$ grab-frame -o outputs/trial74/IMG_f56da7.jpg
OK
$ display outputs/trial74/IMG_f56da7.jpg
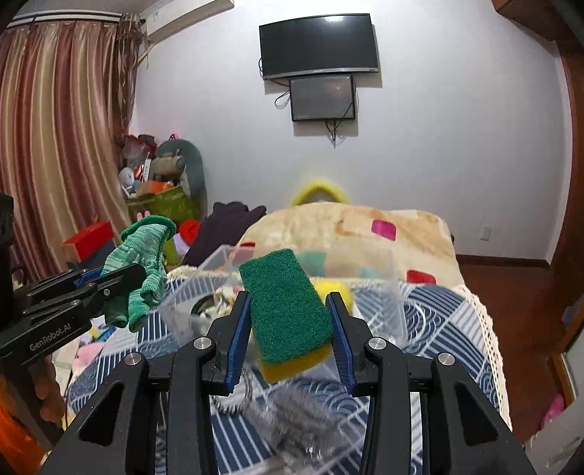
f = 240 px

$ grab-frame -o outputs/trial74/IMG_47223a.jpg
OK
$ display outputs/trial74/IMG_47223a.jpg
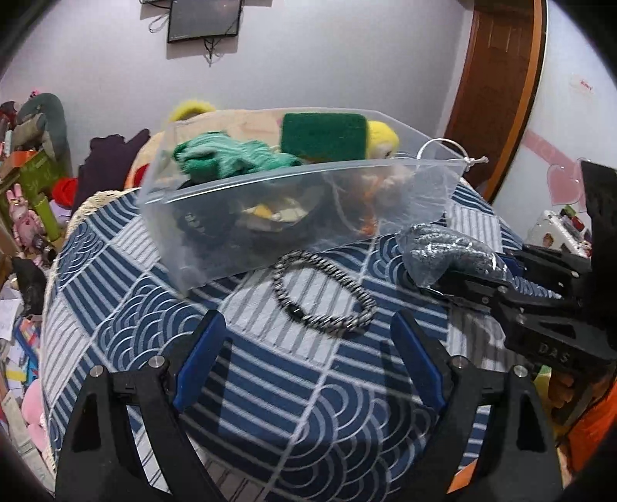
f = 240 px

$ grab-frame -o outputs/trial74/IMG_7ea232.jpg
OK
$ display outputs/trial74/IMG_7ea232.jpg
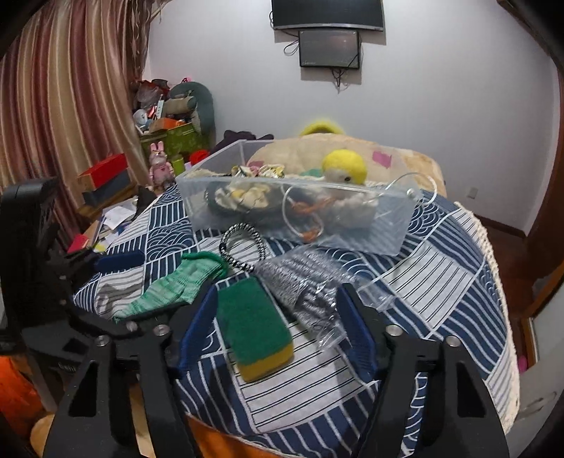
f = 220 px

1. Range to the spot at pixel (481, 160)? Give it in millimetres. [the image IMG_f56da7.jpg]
1148
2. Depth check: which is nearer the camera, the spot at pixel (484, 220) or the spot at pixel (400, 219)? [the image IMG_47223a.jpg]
spot at pixel (400, 219)
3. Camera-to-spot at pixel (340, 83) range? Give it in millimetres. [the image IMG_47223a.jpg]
1330
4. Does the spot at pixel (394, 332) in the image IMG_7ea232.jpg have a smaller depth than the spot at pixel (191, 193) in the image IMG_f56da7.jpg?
Yep
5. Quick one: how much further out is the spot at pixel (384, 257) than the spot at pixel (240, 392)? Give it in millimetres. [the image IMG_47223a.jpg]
73
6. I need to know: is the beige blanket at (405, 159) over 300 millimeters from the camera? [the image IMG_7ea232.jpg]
Yep
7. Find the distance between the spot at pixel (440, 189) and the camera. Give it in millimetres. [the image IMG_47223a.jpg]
185
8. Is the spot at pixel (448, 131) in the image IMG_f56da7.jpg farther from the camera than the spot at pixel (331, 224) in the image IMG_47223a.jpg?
Yep
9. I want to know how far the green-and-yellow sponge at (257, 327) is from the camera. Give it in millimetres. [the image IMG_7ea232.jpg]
128
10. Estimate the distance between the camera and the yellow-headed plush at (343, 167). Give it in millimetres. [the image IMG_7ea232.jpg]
205
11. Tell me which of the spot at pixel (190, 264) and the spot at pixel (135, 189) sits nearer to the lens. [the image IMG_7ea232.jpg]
spot at pixel (190, 264)
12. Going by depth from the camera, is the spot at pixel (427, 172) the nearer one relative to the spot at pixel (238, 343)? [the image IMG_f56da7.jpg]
Nope
